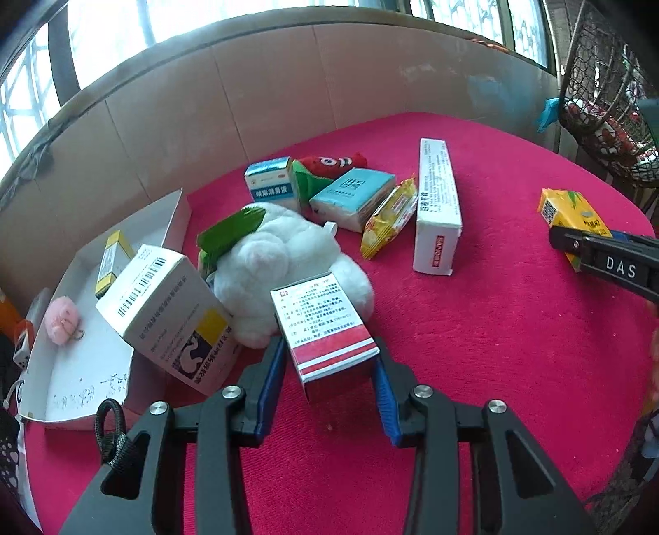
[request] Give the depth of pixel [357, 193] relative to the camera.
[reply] approximately 8.2 inches
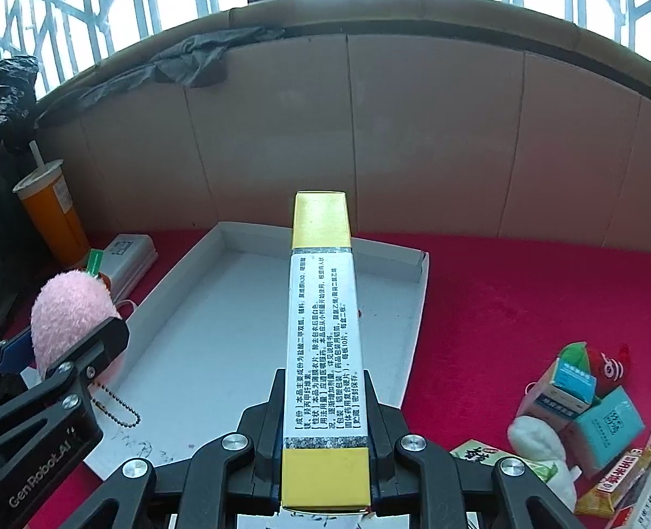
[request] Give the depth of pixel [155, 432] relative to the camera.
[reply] approximately 8.9 inches
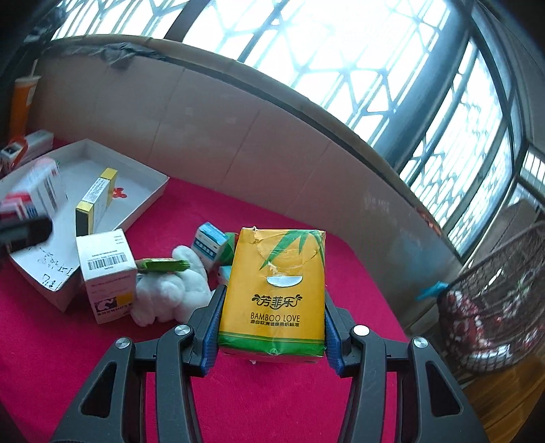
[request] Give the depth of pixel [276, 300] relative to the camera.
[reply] approximately 3.8 inches
